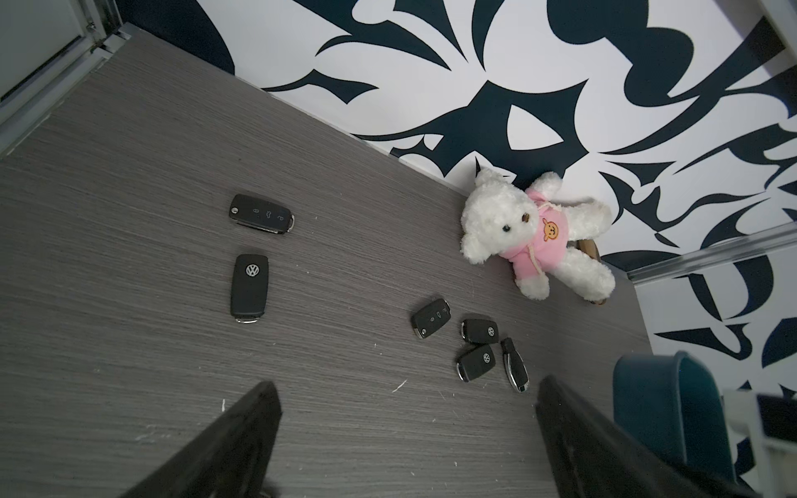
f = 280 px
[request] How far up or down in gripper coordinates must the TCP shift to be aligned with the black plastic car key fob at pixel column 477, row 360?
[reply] down: 24.2 cm
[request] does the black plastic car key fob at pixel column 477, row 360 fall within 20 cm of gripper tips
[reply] no
